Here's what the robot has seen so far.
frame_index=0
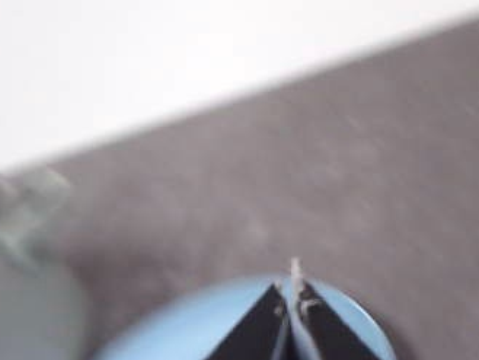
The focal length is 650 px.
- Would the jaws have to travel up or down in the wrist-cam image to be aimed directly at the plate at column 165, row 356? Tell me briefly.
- Move down in the image.
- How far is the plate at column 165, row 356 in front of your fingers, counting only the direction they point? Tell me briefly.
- That'd be 22.0 cm.
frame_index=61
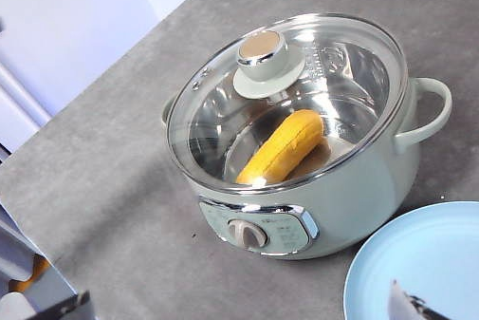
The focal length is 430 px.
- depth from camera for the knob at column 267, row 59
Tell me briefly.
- I'd estimate 37.6 cm.
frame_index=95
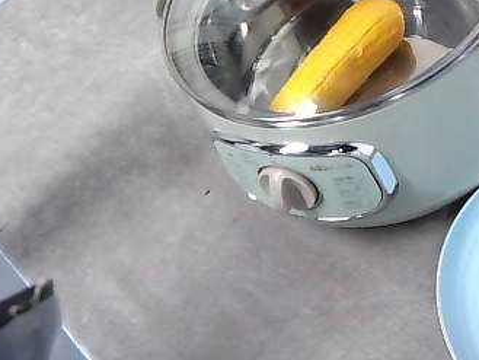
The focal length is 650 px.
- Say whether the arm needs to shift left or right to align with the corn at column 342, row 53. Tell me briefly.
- Hmm, right.
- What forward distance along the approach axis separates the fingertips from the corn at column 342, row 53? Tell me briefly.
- The corn at column 342, row 53 is 33.6 cm ahead.
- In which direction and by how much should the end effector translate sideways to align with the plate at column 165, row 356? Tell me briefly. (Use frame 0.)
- I'd say 7.7 cm left.
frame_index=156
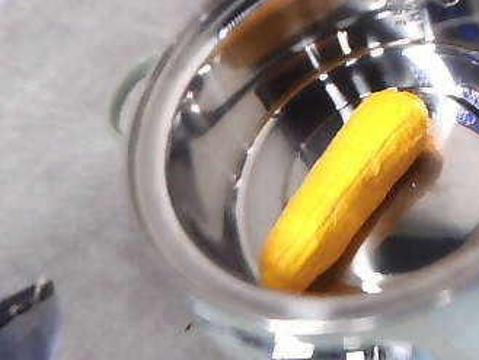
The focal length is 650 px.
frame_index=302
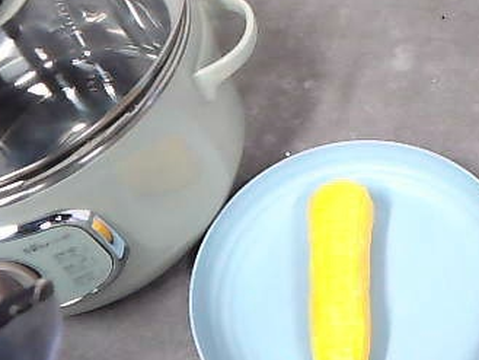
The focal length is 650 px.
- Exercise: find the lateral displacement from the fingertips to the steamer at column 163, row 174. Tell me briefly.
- Just about 7.3 cm left.
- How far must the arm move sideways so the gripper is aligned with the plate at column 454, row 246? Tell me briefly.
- 10.3 cm right, approximately.
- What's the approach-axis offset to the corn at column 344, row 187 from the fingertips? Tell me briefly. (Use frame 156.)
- 19.9 cm.
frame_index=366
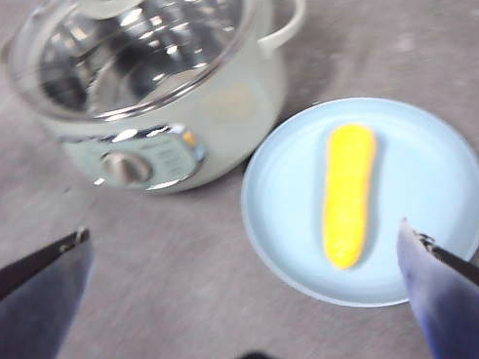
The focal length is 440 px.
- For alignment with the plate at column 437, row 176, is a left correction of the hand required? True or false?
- false
